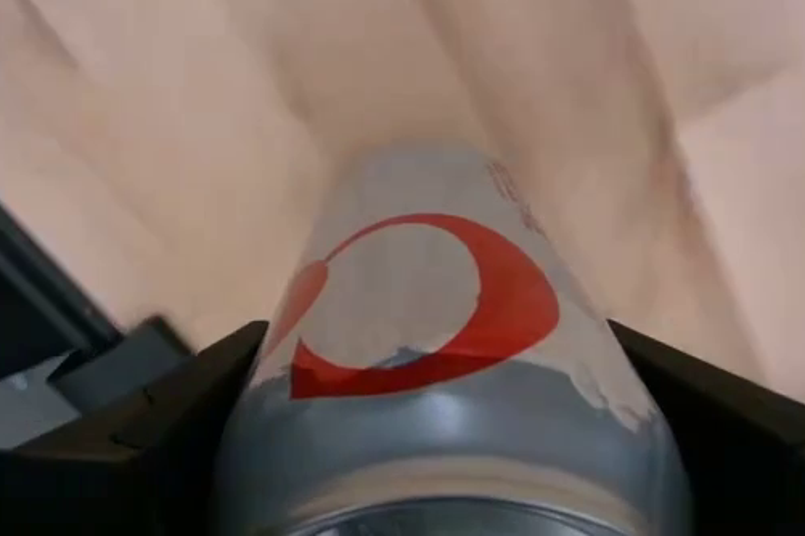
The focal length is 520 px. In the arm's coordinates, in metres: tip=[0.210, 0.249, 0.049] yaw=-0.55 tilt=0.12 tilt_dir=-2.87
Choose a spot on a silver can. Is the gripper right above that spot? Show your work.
Silver can: at (439, 392)
Going straight down, the gripper lands at: (436, 228)
Error right in the picture ≈ 0.000 m
Error up in the picture ≈ 0.026 m (measured in the arm's xy plane; from this camera angle, the point appears below the landing spot)
Picture right, in the arm's axes = (cos(yaw), sin(yaw)) = (cos(-0.55), sin(-0.55)) = (0.853, -0.523)
Picture up, in the arm's axes = (-sin(yaw), cos(yaw)) = (0.523, 0.853)
Move = error right × picture right + error up × picture up = 0.000 × (0.853, -0.523) + 0.026 × (0.523, 0.853) = (0.014, 0.022) m
New position = tip + move = (0.210, 0.249) + (0.014, 0.022) = (0.224, 0.271) m
Length of the move = √(0.014² + 0.022²) = 0.026 m
Lined up (within 0.02 m)? 0.026 ≥ 0.02, so no
